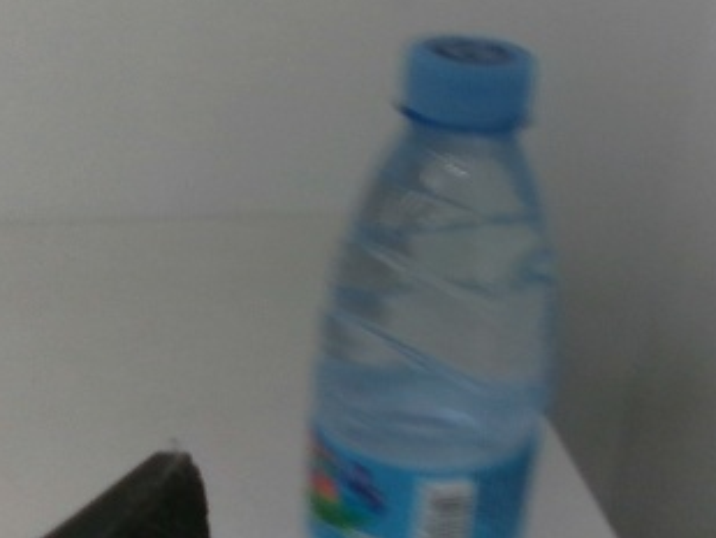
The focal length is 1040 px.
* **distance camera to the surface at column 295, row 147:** 53 centimetres
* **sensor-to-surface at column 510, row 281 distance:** 26 centimetres
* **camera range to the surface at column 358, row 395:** 27 centimetres
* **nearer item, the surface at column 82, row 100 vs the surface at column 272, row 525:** the surface at column 272, row 525
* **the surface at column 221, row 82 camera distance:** 51 centimetres
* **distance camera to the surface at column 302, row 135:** 53 centimetres
